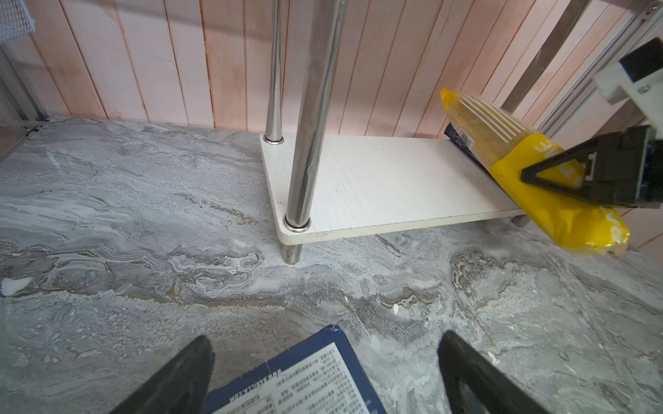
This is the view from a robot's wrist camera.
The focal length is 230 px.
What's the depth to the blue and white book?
About 6.2 inches.
